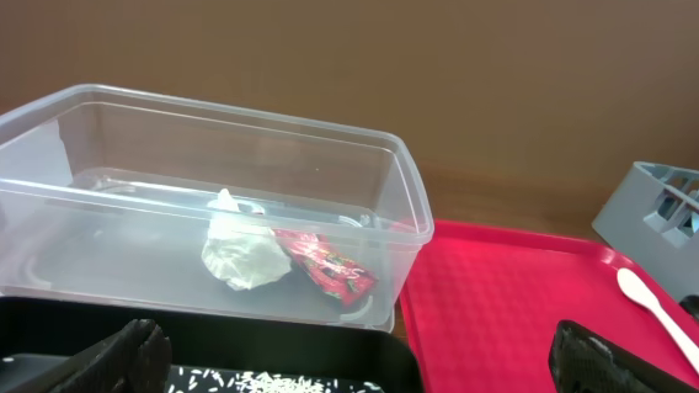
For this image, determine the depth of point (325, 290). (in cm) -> 28.4 cm
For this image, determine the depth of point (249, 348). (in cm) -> 26.1 cm
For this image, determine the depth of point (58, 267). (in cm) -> 27.3 cm
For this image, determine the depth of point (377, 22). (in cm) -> 53.6 cm
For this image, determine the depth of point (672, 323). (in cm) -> 37.1 cm
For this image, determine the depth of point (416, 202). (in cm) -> 30.7 cm
